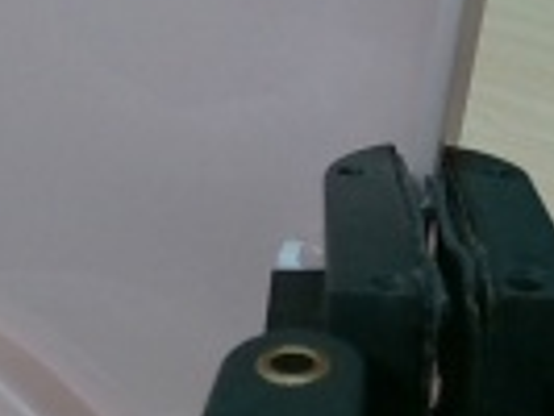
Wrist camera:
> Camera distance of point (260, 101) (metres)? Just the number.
0.148
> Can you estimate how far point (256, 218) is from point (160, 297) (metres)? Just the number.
0.030
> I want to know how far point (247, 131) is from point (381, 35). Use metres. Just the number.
0.035
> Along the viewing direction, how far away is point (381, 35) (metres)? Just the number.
0.126
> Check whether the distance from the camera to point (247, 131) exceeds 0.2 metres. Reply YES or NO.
NO
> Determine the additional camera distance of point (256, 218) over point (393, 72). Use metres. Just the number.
0.031
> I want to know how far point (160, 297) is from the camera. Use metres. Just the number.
0.175
